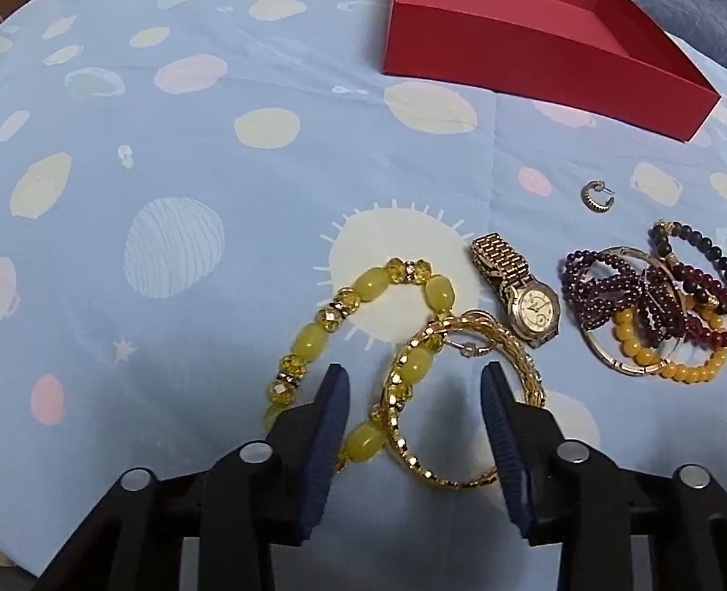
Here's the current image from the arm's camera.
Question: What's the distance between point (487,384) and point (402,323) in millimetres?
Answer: 46

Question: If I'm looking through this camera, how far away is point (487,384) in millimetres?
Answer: 111

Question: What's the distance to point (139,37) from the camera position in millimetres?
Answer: 237

